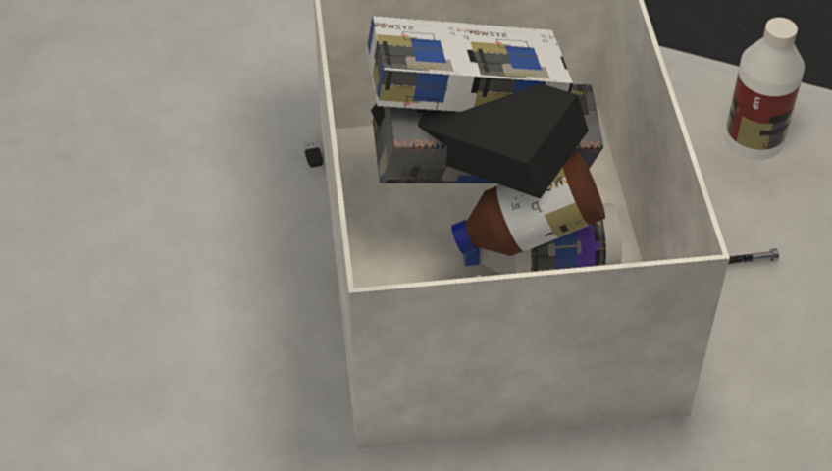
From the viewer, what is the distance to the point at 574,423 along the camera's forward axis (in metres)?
1.328

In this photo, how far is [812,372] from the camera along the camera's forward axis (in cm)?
137.3

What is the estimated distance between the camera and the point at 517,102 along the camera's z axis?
1.323 metres

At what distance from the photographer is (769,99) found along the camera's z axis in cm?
148.4

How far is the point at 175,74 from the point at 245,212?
222 millimetres

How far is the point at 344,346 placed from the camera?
4.561 feet

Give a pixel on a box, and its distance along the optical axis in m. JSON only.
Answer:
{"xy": [458, 63], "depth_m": 1.327}

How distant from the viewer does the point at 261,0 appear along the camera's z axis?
171.2 centimetres

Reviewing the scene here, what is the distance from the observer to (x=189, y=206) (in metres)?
1.504

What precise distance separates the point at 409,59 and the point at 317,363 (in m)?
0.292

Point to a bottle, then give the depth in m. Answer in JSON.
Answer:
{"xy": [765, 93], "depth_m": 1.480}

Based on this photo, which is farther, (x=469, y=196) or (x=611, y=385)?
(x=469, y=196)

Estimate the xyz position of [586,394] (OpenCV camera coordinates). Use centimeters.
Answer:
(14.7, 13.8, 129.6)

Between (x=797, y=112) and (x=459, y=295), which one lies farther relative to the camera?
(x=797, y=112)

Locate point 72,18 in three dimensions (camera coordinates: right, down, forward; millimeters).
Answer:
(-389, -246, 1691)

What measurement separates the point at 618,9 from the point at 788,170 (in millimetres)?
253

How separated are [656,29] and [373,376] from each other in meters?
1.751

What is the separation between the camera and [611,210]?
141.1 cm
